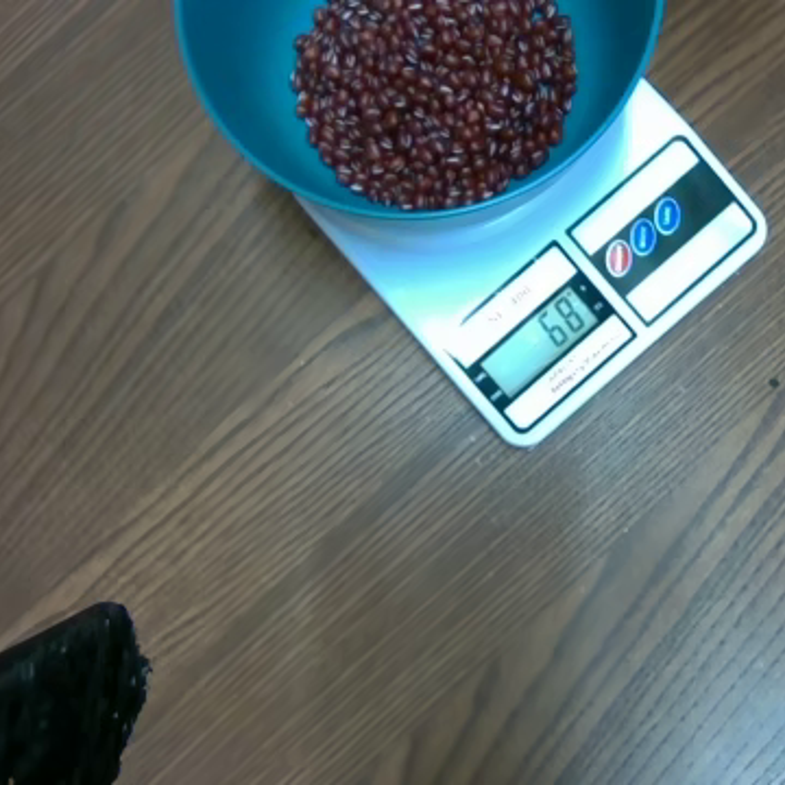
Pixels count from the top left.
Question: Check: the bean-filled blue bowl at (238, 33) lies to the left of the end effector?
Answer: yes

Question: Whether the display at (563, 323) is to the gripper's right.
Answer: yes

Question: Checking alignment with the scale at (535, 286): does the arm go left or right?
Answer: right

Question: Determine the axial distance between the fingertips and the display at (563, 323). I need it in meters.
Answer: 0.224 m

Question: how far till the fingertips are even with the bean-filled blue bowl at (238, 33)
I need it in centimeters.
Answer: 23.3 cm

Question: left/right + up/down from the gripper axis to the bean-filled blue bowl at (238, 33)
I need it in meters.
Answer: left by 0.095 m, then up by 0.078 m

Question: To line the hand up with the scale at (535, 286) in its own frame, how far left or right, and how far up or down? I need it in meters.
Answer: right by 0.022 m, then down by 0.023 m

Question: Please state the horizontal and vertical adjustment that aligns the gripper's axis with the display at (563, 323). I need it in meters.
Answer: right by 0.034 m, then down by 0.038 m

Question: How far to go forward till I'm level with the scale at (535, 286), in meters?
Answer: 0.231 m

